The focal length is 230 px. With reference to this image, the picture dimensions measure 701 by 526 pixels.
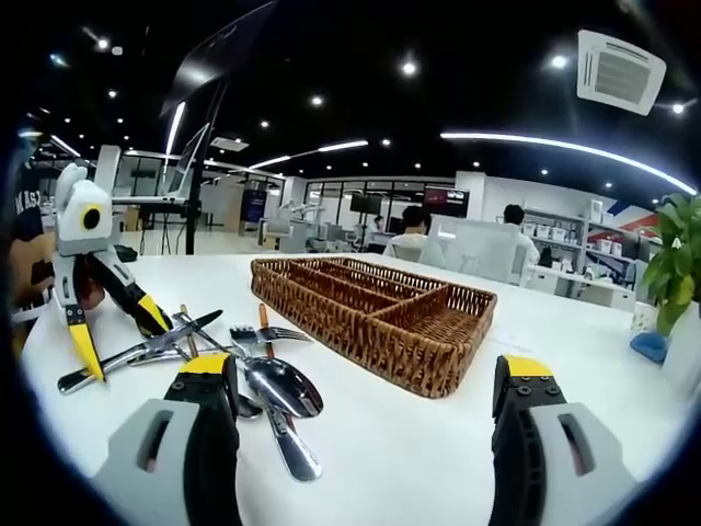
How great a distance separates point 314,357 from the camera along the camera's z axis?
221mm

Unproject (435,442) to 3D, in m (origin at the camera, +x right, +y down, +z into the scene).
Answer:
(0.053, 0.136, 0.120)

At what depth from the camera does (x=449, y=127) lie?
3273 mm

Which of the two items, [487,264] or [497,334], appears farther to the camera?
[487,264]

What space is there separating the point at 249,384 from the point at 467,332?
0.932ft

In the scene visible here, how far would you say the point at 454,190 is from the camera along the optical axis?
2.83 m

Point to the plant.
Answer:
(679, 258)

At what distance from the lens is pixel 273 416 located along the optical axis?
0.394 ft

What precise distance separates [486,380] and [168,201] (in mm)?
794

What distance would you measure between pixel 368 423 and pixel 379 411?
1.8cm

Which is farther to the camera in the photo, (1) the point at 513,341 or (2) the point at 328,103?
(2) the point at 328,103

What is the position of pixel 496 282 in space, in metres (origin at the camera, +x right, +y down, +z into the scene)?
(0.573, 0.118, 0.862)

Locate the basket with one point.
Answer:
[372, 307]

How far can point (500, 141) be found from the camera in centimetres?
318.2

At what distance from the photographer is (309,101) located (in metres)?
3.08

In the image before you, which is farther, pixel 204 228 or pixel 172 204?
pixel 204 228

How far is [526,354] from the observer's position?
0.846 ft

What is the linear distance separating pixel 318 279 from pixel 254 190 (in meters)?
5.51

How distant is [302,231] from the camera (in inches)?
188.46
